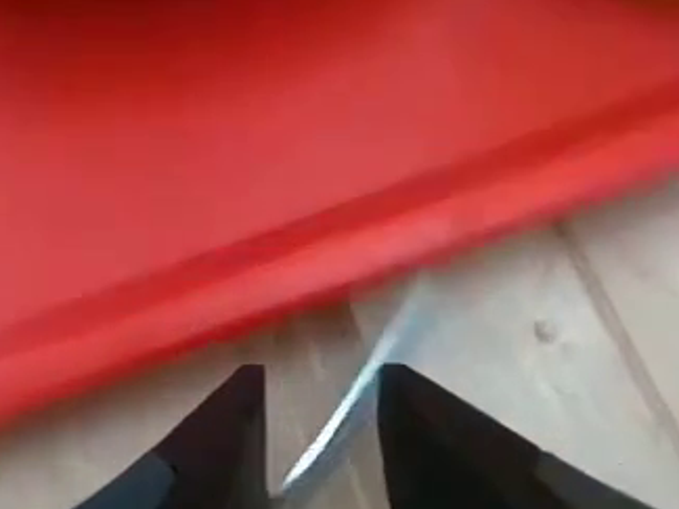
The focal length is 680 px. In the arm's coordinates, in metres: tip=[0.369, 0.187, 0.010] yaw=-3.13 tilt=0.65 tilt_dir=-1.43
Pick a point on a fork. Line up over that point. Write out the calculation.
Fork: at (344, 409)
Going straight down, the gripper lands at: (317, 399)
Error right in the picture ≈ 0.005 m
Error up in the picture ≈ -0.002 m
Picture right, in the arm's axes = (cos(yaw), sin(yaw)) = (cos(-3.13), sin(-3.13)) = (-1.000, -0.012)
Picture up, in the arm's axes = (-sin(yaw), cos(yaw)) = (0.012, -1.000)
Move = error right · picture right + error up · picture up = 0.005 · (-1.000, -0.012) + (-0.002) · (0.012, -1.000) = (-0.005, 0.002) m
New position = tip + move = (0.369, 0.187) + (-0.005, 0.002) = (0.364, 0.189) m
Distance to move = √((-0.005)² + 0.002²) = 0.005 m
Already lined up (within 0.02 m)? 0.005 < 0.02, so yes
